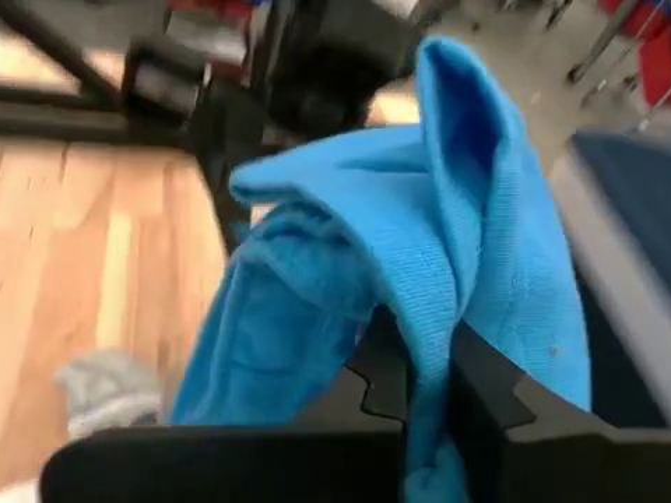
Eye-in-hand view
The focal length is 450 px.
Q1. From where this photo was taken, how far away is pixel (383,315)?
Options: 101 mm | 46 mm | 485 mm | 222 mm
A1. 101 mm

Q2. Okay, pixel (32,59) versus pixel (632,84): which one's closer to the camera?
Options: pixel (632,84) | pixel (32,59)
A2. pixel (32,59)

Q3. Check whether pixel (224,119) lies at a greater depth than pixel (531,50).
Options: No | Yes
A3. No

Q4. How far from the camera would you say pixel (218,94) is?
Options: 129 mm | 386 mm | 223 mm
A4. 223 mm

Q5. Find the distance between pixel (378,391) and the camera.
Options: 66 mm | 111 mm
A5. 66 mm

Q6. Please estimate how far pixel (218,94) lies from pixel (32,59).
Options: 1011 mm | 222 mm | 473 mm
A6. 473 mm

